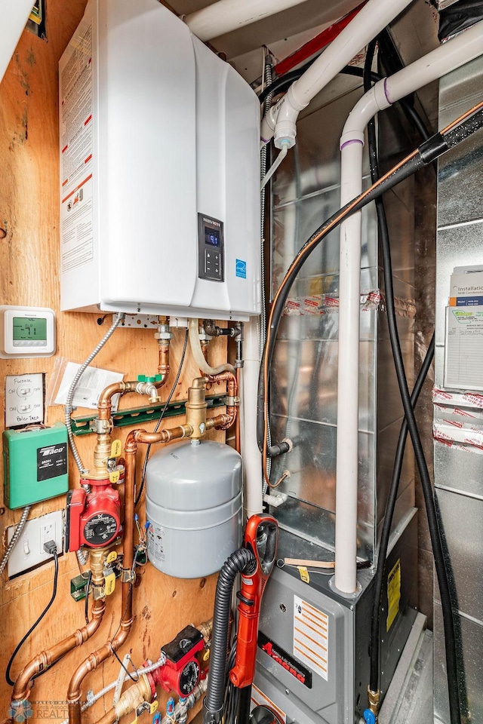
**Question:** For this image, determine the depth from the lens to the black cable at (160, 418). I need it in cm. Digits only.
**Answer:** 101.4

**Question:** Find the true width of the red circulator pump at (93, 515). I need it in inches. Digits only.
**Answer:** 4.9

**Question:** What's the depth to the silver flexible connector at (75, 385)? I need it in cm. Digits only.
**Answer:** 83.4

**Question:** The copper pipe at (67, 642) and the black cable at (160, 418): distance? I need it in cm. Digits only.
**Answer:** 53.5

